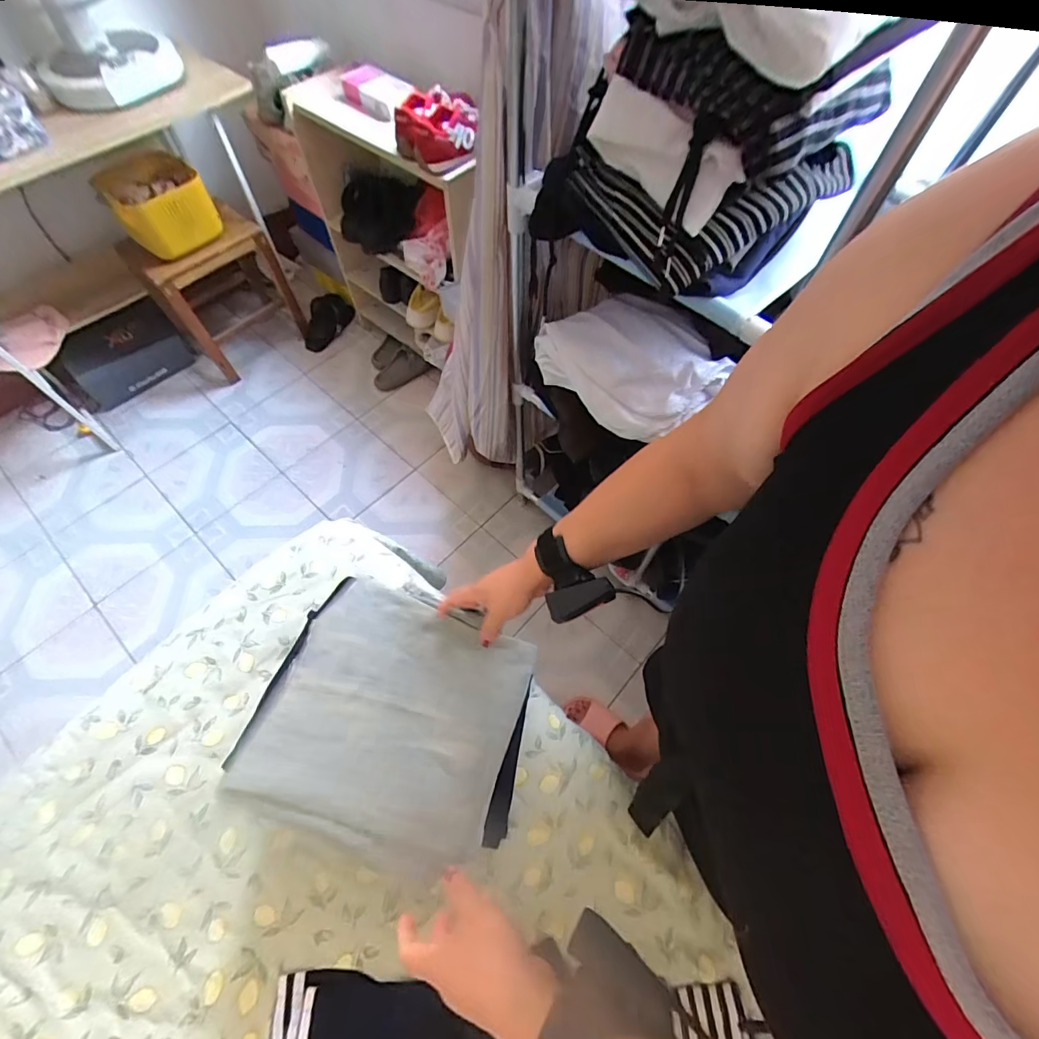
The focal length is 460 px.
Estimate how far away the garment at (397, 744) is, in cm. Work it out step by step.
Endpoints: (254, 709), (508, 826)
True size ≈ 32.9 cm
Apparent size = sqrt((508 - 254)^2 + (826 - 709)^2) = 280 px
Distance = focal length * true size / apparent size = 460 * 32.9 / 280 = 54.0 cm
